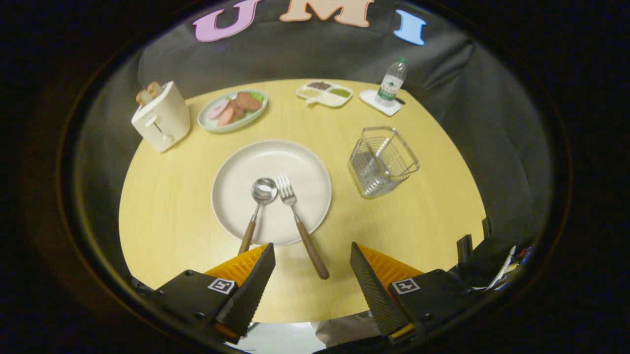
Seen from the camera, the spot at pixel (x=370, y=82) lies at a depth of 59 centimetres.
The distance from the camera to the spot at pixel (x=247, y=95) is 37 centimetres.
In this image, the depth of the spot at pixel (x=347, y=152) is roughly 34 centimetres.
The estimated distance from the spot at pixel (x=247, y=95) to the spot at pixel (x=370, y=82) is 57 centimetres.
